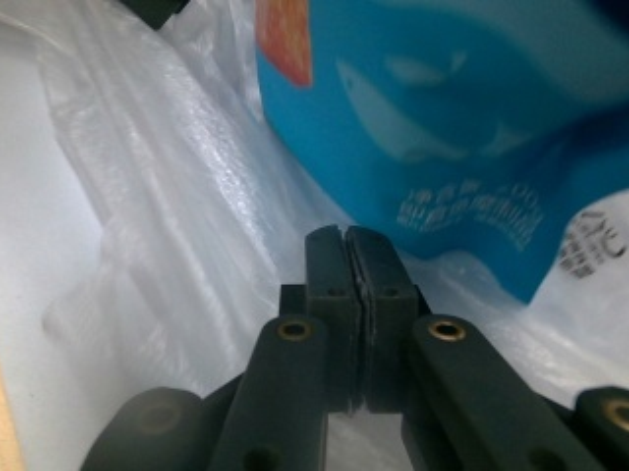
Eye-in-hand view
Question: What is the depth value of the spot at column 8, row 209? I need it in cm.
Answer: 13.9 centimetres

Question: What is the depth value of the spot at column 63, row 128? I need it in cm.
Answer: 15.6 centimetres

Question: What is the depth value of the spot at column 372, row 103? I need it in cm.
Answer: 8.2 centimetres

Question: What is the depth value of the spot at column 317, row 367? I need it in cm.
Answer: 6.1 centimetres

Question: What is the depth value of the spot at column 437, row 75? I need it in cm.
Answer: 6.8 centimetres

